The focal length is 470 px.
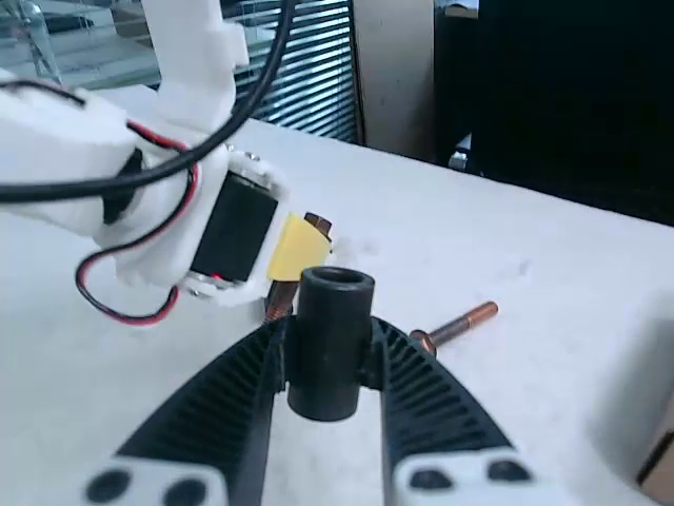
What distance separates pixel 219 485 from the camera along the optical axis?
0.236 ft

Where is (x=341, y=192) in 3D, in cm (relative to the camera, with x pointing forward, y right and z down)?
(45.2, -0.5, -5.8)

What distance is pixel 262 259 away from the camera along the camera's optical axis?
6.80 inches

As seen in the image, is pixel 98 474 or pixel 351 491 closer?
pixel 98 474

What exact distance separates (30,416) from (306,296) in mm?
208

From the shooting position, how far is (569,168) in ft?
2.26

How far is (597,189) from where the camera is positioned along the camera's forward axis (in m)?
0.69

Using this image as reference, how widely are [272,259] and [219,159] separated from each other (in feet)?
0.14

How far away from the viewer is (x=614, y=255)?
14.57 inches

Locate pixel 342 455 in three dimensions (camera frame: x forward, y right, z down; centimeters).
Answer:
(22.9, -0.2, 9.7)

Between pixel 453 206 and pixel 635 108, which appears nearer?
pixel 453 206

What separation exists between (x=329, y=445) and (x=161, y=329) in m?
0.13

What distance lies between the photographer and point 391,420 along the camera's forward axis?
0.09m

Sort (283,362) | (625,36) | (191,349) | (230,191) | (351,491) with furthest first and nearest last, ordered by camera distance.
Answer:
(625,36) > (191,349) > (351,491) > (230,191) > (283,362)

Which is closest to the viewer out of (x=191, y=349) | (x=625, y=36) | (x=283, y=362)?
(x=283, y=362)

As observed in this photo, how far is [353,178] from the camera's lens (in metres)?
0.48

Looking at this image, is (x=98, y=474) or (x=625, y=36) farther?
(x=625, y=36)

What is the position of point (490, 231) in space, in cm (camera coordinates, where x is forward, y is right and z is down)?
(39.7, 12.0, -1.8)

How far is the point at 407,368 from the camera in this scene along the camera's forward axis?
0.11 m

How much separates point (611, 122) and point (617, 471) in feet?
1.77

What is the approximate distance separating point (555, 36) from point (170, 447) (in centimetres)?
68.3

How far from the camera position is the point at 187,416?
9.0cm

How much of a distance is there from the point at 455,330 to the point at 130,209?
202 millimetres
